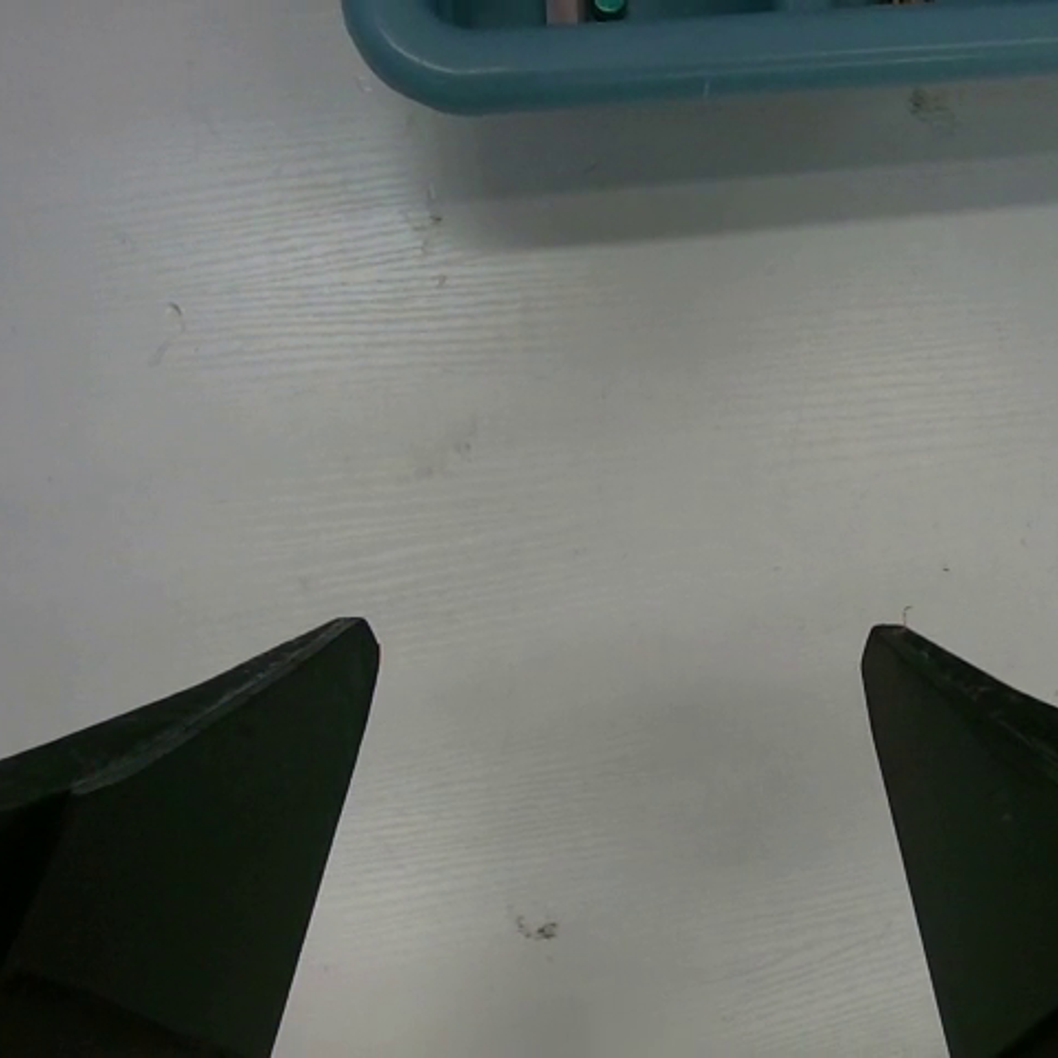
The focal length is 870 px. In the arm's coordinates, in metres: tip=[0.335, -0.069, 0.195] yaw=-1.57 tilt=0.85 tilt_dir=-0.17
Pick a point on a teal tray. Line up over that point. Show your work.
Teal tray: at (838, 58)
Where the gripper would land: (550, 563)
Gap right in the image ≈ 0.073 m
Gap up in the image ≈ 0.147 m
Image right, in the arm's axes = (cos(yaw), sin(yaw)) = (cos(-1.57), sin(-1.57)) = (0.001, -1.000)
Image up, in the arm's axes = (-sin(yaw), cos(yaw)) = (1.000, 0.001)
Move = gap right × image right + gap up × image up = 0.073 × (0.001, -1.000) + 0.147 × (1.000, 0.001) = (0.147, -0.073) m
New position = tip + move = (0.335, -0.069) + (0.147, -0.073) = (0.482, -0.142) m
Distance to move = √(0.147² + (-0.073)²) = 0.164 m
Lined up before the move (within 0.02 m)? 0.164 ≥ 0.02, so no
